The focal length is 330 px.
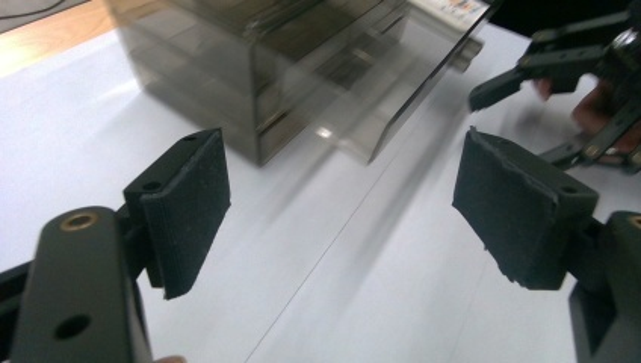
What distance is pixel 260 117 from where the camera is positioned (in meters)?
0.21

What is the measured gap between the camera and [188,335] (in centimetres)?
17.6

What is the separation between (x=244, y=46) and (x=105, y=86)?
182mm

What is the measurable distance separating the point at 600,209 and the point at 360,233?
20.4 centimetres

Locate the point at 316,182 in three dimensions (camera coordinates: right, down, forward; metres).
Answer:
(-0.003, 0.000, 0.243)

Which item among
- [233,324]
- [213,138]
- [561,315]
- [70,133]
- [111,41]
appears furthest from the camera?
[111,41]

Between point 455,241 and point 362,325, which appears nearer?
point 362,325

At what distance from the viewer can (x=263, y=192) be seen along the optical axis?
233mm

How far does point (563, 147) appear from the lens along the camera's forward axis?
21.4 cm

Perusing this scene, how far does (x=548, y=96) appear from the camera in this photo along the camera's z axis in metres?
0.27

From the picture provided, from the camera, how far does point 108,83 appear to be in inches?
10.94

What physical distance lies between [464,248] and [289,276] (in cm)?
12.1

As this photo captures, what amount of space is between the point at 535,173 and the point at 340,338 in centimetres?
14.3

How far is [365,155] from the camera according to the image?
17.8 centimetres

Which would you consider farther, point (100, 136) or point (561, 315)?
point (100, 136)

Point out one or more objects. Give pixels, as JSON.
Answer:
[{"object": "box", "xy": [303, 68]}]

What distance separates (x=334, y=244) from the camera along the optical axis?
216 mm

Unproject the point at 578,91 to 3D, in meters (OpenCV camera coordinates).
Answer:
(0.277, -0.097, 0.350)
